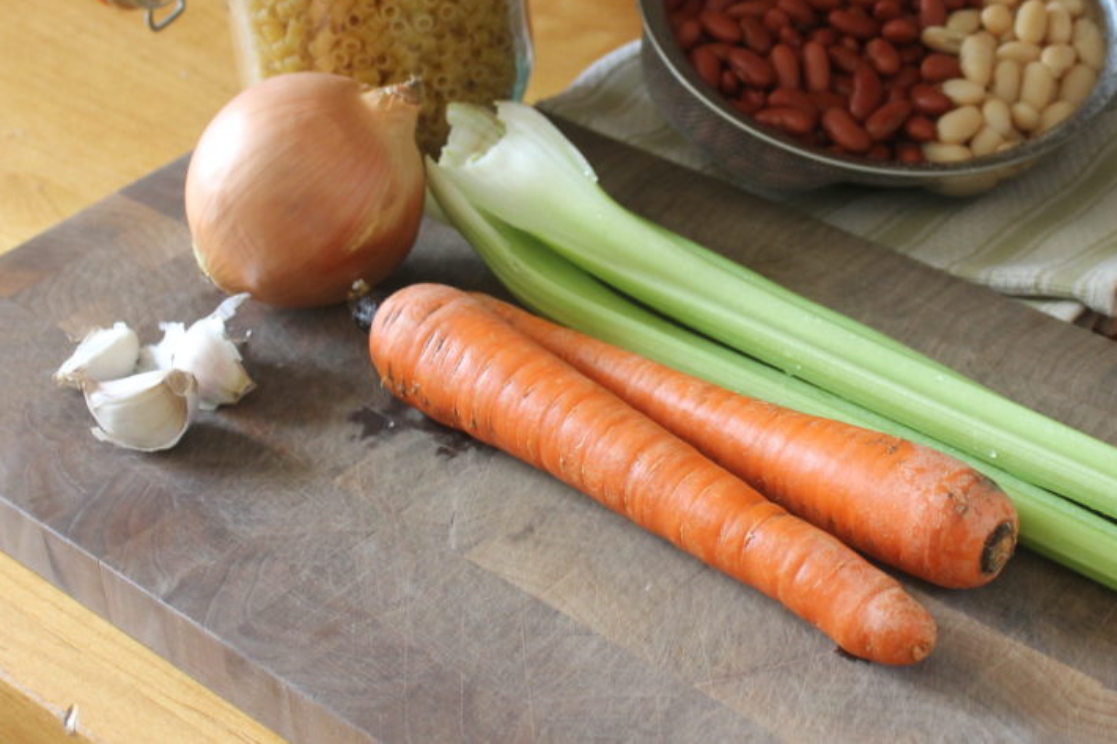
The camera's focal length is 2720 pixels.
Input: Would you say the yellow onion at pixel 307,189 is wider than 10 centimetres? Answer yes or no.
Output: no
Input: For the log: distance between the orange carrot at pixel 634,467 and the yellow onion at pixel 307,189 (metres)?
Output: Roughly 0.14 metres in a straight line.
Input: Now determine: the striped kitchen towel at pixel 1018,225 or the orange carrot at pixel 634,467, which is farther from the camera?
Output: The striped kitchen towel sits farther back.
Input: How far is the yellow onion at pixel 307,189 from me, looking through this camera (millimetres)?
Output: About 826 millimetres.
